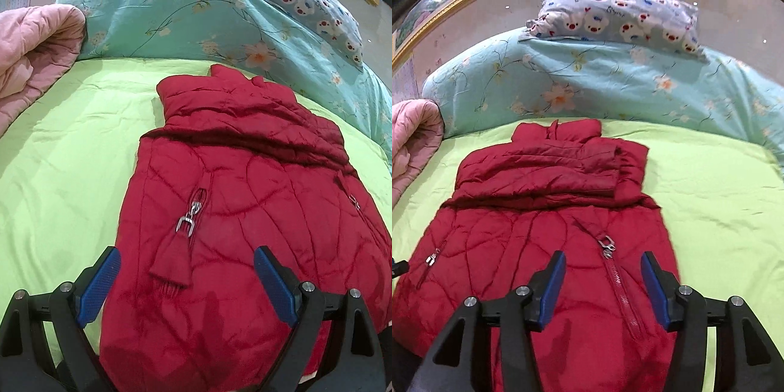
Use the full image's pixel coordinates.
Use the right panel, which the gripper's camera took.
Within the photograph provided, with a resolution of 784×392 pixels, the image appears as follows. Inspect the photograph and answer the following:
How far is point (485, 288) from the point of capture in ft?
0.700

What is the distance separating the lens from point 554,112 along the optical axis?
555 millimetres

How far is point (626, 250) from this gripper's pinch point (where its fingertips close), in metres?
0.124

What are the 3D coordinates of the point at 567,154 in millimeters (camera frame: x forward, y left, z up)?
(363, 42, 83)

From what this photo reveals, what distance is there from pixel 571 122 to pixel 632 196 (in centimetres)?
30.0

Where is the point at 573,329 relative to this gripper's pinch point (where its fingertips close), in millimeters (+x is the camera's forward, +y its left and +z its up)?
(29, 27, -93)

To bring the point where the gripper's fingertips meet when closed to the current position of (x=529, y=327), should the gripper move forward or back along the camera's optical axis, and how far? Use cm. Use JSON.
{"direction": "back", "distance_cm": 6.7}

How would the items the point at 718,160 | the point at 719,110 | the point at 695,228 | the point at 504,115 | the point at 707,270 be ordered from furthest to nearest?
1. the point at 504,115
2. the point at 719,110
3. the point at 718,160
4. the point at 695,228
5. the point at 707,270

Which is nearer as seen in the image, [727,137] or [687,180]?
[687,180]

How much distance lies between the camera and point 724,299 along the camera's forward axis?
6.97 inches

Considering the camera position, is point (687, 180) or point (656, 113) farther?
point (656, 113)

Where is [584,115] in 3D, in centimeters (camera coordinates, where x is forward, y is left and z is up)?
(55.6, 1.3, 25.6)

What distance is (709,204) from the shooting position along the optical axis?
1.040ft

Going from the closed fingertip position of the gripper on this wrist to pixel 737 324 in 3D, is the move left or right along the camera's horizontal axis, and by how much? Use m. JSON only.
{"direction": "right", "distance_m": 0.048}

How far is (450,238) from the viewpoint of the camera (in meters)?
0.282

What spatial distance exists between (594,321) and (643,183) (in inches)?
11.62

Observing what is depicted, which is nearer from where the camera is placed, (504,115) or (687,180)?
(687,180)

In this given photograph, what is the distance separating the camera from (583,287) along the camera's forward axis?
203 mm

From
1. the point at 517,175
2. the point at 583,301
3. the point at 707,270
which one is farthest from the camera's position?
the point at 517,175

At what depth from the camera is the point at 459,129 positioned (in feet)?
1.980

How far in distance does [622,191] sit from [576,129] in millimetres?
249

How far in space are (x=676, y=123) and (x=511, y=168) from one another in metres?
0.499

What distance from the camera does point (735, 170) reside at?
0.392 m

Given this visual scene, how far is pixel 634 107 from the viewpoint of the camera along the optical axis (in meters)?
0.508

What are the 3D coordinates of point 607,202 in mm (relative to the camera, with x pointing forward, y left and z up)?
(304, -32, -10)

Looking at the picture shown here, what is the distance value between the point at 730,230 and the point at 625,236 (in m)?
0.209

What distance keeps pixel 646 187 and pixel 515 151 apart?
28.1 centimetres
